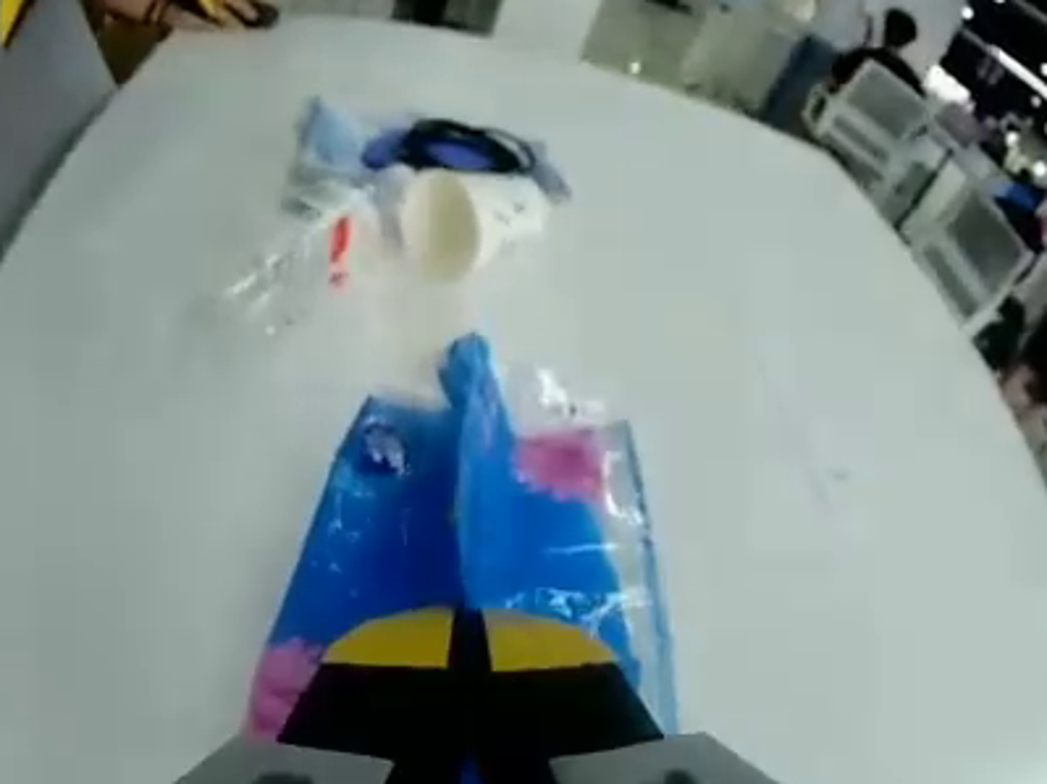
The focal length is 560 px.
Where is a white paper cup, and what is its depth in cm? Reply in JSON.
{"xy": [457, 218], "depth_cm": 32.6}
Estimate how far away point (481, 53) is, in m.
0.668
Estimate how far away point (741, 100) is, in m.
3.666
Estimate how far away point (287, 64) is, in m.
0.524
